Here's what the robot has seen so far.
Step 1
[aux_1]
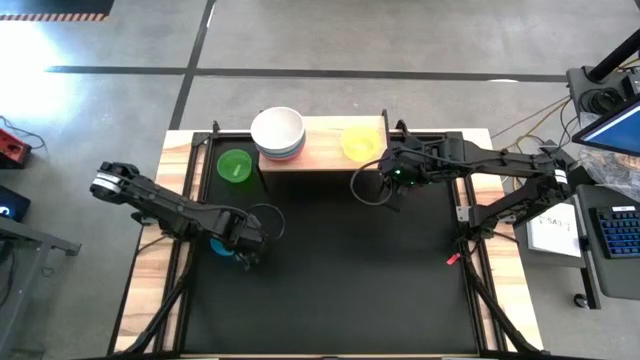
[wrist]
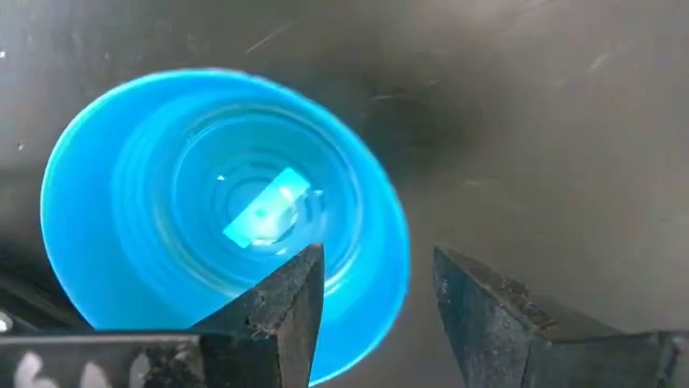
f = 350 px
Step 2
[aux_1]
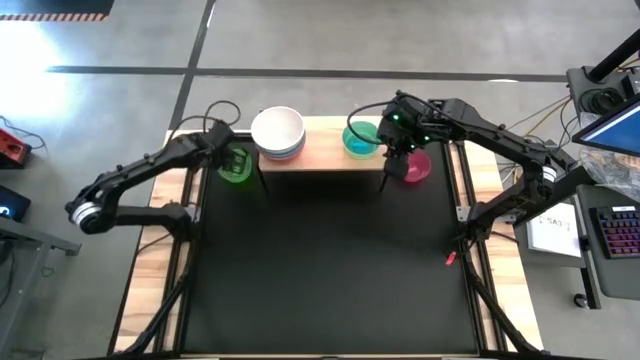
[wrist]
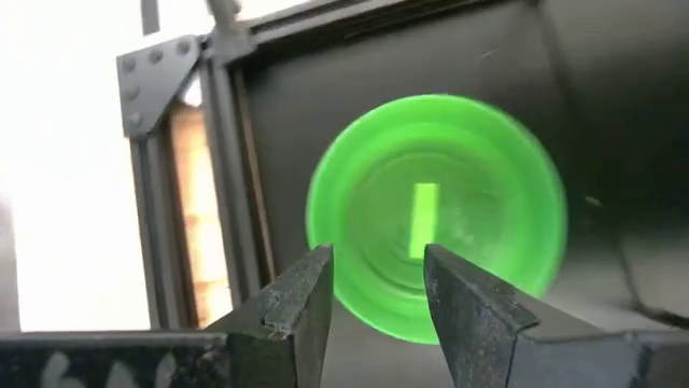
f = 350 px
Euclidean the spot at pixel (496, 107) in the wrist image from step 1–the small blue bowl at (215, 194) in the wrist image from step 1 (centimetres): 12.0
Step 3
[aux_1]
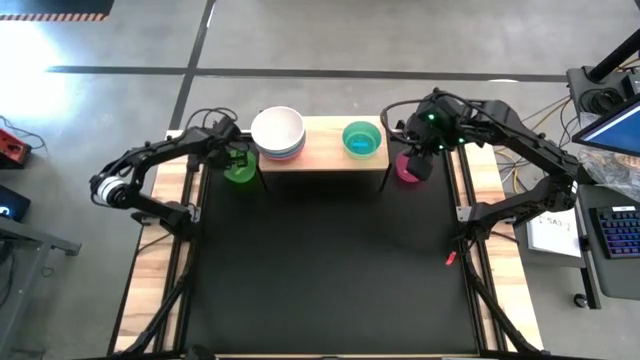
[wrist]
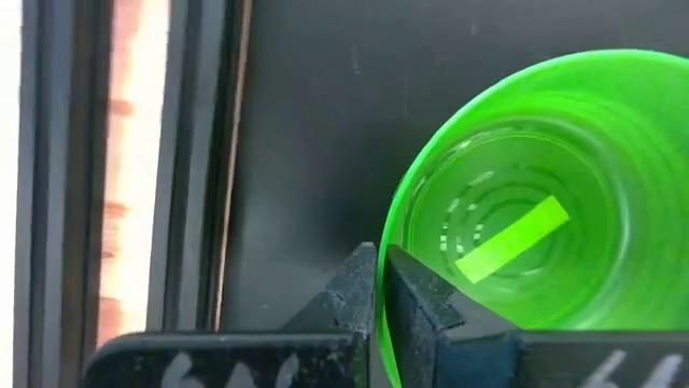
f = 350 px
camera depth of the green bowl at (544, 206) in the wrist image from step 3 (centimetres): 14.1
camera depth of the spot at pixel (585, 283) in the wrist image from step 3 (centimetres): 13.9
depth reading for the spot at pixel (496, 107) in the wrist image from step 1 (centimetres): 13.6
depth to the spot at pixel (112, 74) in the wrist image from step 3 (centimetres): 13.8
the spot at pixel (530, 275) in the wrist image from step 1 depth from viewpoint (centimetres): 16.5
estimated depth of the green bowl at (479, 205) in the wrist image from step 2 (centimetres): 20.2
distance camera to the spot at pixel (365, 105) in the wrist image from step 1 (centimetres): 13.8
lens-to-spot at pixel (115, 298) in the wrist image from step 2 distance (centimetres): 23.4
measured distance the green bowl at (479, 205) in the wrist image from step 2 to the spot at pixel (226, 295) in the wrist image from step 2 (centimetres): 16.6
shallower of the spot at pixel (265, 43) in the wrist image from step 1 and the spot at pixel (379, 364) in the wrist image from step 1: spot at pixel (265, 43) in the wrist image from step 1
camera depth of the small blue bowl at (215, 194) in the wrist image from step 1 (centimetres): 14.8
